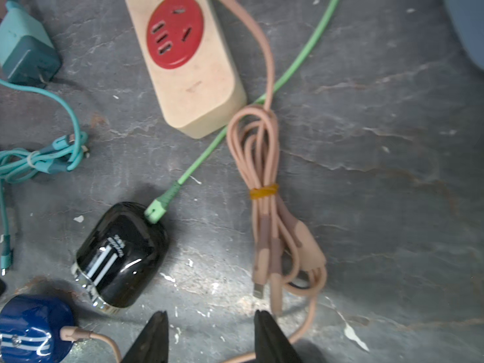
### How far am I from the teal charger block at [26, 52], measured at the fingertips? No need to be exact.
Close to 0.23 m.

